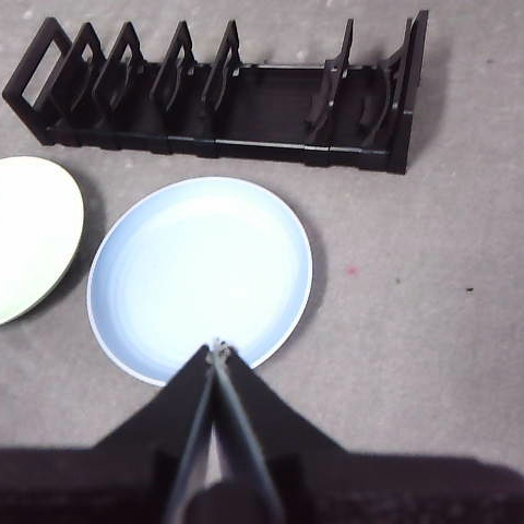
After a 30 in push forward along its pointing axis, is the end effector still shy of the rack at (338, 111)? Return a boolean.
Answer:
false
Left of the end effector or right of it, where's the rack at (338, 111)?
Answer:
From what I can see, right.
